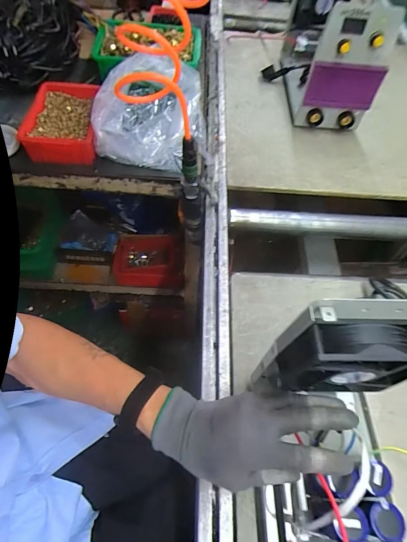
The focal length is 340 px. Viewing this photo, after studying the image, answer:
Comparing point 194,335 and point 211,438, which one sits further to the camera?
point 194,335

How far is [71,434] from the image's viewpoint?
49.5 centimetres

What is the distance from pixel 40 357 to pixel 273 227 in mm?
483

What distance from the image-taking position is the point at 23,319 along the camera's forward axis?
42.2 cm

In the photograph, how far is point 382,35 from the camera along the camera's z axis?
2.090 feet

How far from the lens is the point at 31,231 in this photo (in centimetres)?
101.5

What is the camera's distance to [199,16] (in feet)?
3.404

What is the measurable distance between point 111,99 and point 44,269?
55.2 cm

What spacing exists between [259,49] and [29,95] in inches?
24.71

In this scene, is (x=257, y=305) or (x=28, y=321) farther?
(x=257, y=305)

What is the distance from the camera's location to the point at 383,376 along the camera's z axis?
335 millimetres

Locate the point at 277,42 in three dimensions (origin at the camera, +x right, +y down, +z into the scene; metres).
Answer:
(0.207, -0.636, 0.947)

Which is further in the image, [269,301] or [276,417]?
[269,301]

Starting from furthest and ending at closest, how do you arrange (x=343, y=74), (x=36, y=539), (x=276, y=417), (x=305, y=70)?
(x=305, y=70) > (x=343, y=74) > (x=36, y=539) > (x=276, y=417)

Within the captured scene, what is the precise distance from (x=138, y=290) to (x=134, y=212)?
23.0 centimetres

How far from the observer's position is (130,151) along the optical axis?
0.653m

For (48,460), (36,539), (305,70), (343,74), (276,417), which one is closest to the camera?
(276,417)

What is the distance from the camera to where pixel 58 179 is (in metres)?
0.662

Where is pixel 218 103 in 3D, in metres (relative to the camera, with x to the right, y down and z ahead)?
(0.036, -0.415, 0.841)

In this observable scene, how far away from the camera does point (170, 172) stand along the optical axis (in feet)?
2.245

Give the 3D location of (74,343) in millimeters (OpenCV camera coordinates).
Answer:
(-157, 88, 415)

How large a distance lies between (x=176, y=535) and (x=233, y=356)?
0.251m

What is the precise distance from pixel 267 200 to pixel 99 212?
58.0cm
